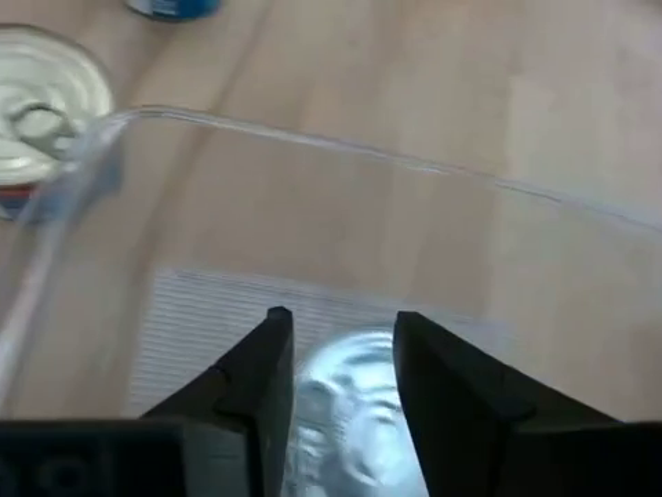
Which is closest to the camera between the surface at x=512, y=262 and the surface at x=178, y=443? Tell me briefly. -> The surface at x=178, y=443 is nearer the lens.
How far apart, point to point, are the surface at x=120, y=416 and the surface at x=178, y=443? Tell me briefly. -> Estimated: 7 in.
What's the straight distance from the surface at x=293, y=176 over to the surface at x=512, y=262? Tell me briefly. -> Looks like 6 in.
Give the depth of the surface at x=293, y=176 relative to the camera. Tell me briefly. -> That's 10 in.
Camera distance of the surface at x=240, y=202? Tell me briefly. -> 10 in or so.
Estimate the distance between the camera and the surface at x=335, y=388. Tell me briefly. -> It's roughly 8 in from the lens.
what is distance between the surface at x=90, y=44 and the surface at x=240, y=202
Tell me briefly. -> About 5 in.
